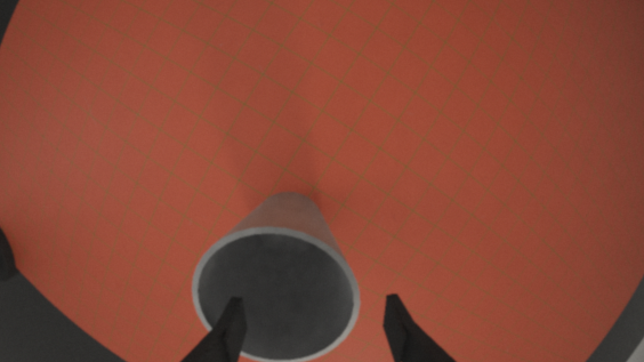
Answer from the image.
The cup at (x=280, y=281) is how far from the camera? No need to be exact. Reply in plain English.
The cup at (x=280, y=281) is at a depth of 8 in.
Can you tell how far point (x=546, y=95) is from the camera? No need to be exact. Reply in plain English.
In this image, the depth of point (x=546, y=95) is roughly 9 in.
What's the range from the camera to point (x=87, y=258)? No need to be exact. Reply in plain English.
From the viewpoint of this photo, point (x=87, y=258) is 9 in away.
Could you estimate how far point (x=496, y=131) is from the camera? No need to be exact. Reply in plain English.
Seen from the camera, point (x=496, y=131) lies at a depth of 9 in.
